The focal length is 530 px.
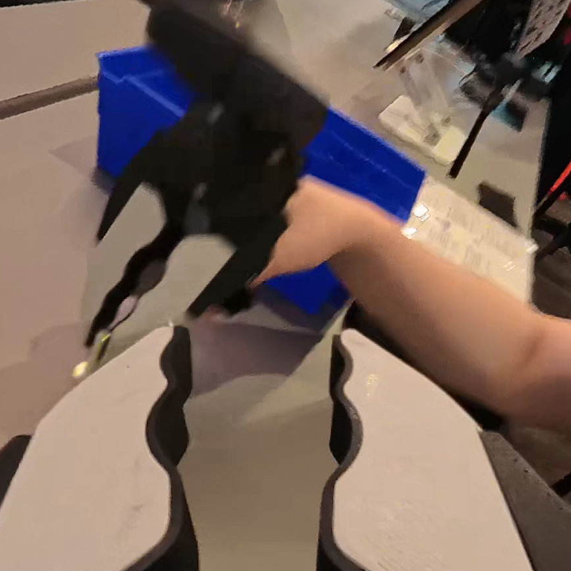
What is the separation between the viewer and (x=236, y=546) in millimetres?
307

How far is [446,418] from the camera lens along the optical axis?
3.72 inches

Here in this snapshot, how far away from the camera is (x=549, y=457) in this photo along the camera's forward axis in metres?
1.669

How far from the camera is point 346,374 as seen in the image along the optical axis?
0.352 ft

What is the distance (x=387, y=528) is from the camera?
7.1cm

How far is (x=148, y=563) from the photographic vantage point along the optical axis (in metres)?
0.064

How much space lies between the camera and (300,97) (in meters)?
0.257

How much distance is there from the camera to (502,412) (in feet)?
1.555

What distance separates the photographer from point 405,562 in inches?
2.59
